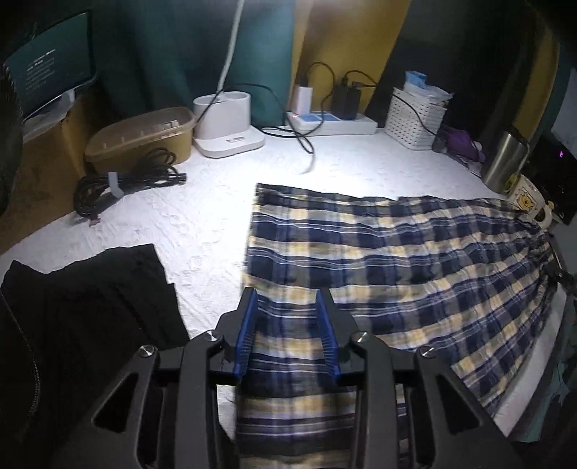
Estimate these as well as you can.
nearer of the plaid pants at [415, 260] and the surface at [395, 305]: the surface at [395, 305]
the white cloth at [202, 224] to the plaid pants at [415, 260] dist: 211 mm
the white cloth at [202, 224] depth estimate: 206 mm
